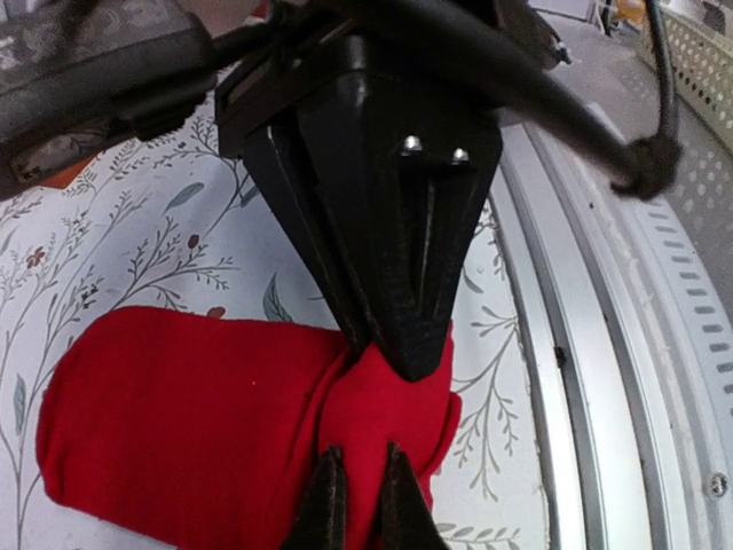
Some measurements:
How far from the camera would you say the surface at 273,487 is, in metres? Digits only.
0.100

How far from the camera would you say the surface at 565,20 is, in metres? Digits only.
0.449

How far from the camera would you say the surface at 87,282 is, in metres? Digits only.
0.152

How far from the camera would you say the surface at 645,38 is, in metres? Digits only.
0.360

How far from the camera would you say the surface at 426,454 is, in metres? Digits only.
0.103

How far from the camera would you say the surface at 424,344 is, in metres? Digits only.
0.106

